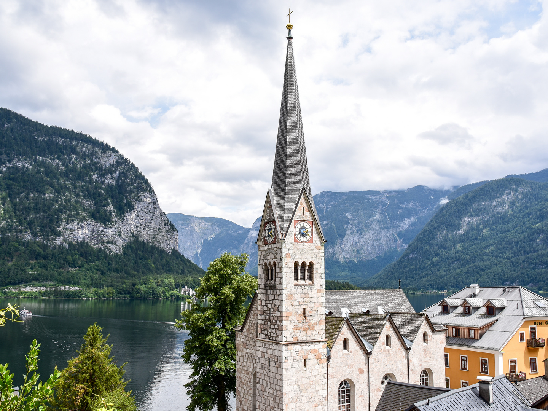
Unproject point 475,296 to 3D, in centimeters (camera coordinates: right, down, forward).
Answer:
(2729, 1231, 5733)

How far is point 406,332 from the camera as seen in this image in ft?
125

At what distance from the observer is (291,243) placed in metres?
29.2

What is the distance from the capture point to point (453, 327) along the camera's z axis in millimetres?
50617

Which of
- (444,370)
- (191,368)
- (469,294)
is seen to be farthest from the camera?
(191,368)

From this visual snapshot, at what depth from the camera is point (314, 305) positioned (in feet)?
95.6

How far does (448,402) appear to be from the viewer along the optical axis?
2309 cm

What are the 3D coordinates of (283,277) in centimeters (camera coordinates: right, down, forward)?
(65, 475, 2832)

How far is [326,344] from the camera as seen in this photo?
30167mm

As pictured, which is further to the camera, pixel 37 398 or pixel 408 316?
pixel 408 316

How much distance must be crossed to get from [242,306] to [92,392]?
13854mm

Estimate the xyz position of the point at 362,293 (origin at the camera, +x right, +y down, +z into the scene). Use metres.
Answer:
(10.82, 10.82, 52.08)

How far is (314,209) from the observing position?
101 feet

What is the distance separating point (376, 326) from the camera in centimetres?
3607

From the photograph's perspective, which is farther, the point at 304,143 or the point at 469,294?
the point at 469,294

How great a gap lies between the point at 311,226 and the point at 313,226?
269 mm

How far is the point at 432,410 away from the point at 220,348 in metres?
20.5

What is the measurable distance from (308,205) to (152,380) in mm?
46090

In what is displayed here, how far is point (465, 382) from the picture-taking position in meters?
46.0

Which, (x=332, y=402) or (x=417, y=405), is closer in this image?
(x=417, y=405)

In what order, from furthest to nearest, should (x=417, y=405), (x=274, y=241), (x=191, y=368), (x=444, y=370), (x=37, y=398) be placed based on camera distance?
(x=191, y=368) > (x=444, y=370) > (x=274, y=241) > (x=417, y=405) > (x=37, y=398)

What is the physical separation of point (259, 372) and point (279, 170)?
14.4m

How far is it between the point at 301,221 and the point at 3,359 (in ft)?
234
